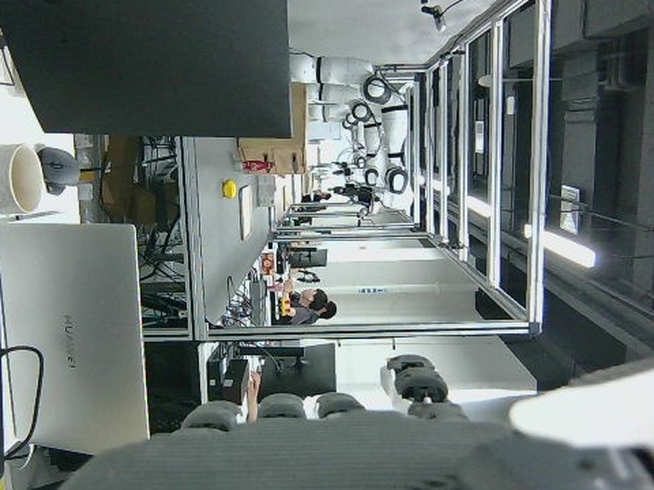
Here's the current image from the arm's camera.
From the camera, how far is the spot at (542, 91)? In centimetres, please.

187.5 centimetres.

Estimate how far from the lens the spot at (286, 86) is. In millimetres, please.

750 millimetres.

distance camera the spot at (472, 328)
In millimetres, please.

1686 millimetres.

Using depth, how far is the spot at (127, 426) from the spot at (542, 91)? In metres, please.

1.530 metres.

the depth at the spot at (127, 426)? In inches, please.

33.6 inches.

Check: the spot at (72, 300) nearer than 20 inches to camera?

No.

